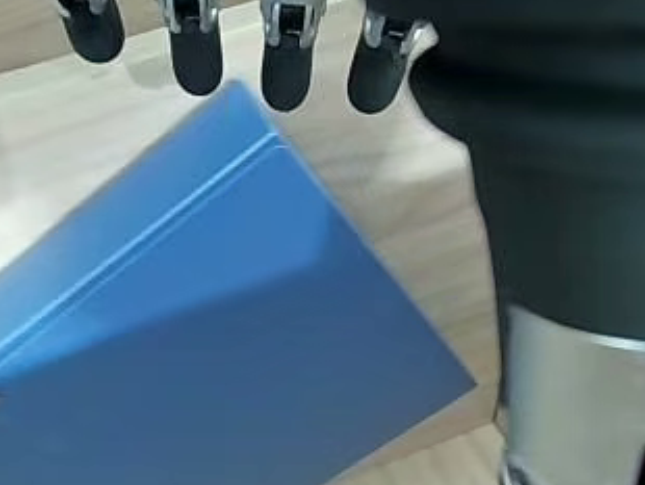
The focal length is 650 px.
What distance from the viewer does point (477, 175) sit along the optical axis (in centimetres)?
7.0

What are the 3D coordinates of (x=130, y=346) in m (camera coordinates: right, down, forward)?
(-0.068, 0.037, 0.221)

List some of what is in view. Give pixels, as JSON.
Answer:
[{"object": "blue folder", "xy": [117, 427]}]

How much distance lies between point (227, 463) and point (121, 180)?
0.162 m

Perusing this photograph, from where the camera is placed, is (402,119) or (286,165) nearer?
(286,165)

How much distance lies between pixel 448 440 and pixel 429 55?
440 mm

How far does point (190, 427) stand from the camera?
27.7 cm

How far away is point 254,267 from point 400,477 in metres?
0.289

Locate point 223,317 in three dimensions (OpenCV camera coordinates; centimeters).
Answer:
(-3.7, 2.8, 23.6)

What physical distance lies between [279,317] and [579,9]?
0.207 m

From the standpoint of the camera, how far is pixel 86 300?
0.653 feet

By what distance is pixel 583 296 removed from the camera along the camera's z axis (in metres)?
0.065

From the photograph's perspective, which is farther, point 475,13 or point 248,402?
point 248,402

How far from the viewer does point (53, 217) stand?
0.227 meters

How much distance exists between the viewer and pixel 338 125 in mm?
252

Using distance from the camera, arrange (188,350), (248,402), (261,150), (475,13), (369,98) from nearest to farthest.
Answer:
1. (475,13)
2. (369,98)
3. (261,150)
4. (188,350)
5. (248,402)

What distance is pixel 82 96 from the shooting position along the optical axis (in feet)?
0.686

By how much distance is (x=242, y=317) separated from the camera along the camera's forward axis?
24.2cm
